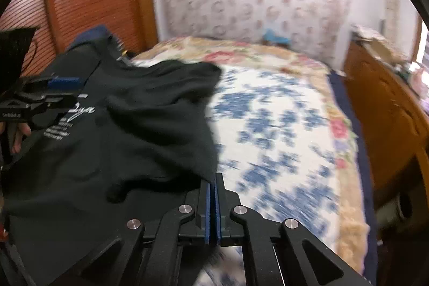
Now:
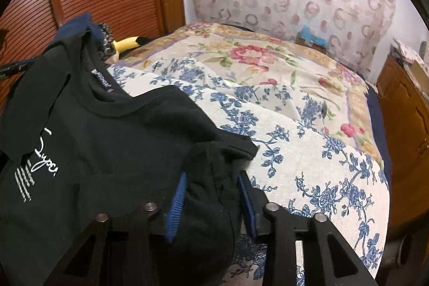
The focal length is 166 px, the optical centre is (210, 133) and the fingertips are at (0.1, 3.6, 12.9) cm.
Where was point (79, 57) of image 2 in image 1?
[106, 50]
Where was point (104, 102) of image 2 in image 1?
[131, 71]
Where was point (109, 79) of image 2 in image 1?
[129, 63]
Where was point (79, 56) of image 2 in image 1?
[106, 49]
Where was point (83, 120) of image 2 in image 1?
[118, 80]
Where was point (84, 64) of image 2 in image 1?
[110, 55]
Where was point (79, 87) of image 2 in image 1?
[109, 67]
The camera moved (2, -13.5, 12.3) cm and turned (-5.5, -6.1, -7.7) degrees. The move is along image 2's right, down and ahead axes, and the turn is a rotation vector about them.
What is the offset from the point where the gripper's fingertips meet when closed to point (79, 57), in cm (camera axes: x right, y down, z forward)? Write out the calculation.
Same point in image 1: (106, 50)
Lens distortion: too large to triangulate
Depth ≈ 17.6 cm
Right of the camera ≈ -20.3 cm
Down from the camera ≈ -11.9 cm
Offset = (right, down, depth) - fingertips = (-20.3, -11.9, 17.6) - (0.1, 3.6, 12.9) = (-20.4, -15.5, 4.7) cm
If I closed now, would that point be between the fingertips? no
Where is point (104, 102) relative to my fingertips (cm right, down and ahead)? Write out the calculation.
Same point in image 1: (131, 71)
Lens distortion: too large to triangulate
Depth ≈ 16.9 cm
Right of the camera ≈ -12.9 cm
Down from the camera ≈ -3.9 cm
Offset = (right, down, depth) - fingertips = (-12.9, -3.9, 16.9) - (0.1, 3.6, 12.9) = (-13.0, -7.5, 4.0) cm
If I closed now, would that point be between the fingertips? no
